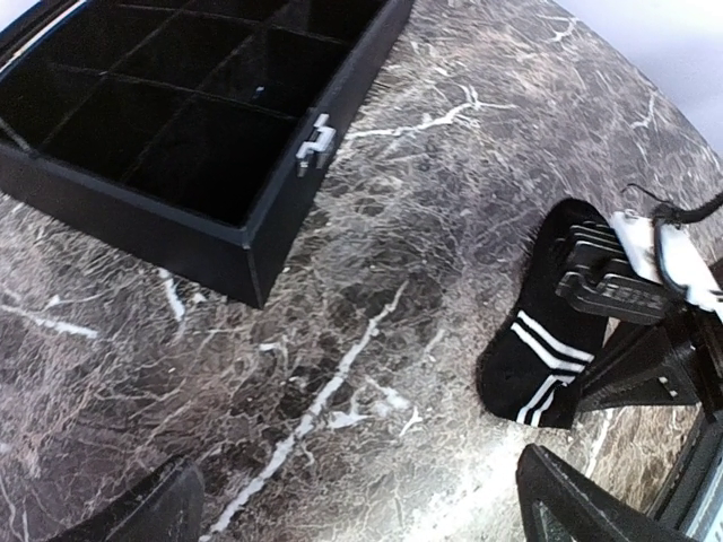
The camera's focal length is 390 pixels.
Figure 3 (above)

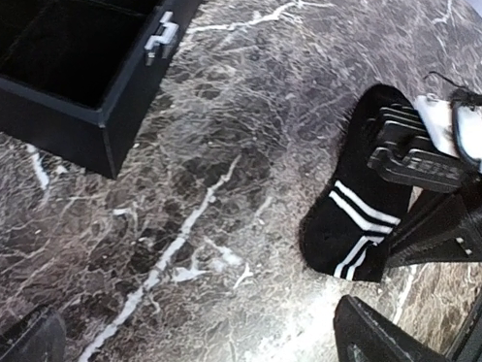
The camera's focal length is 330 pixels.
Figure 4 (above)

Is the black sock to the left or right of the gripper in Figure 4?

Right

